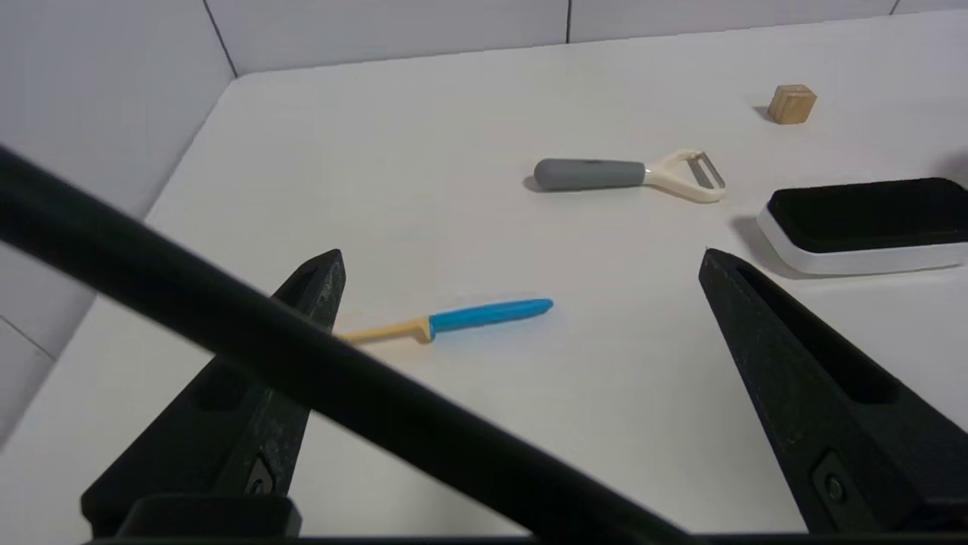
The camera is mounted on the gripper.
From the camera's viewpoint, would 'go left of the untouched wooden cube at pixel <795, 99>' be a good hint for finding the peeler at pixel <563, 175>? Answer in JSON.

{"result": "yes"}

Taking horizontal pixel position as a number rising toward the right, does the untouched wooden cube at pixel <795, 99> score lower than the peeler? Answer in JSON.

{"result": "no"}

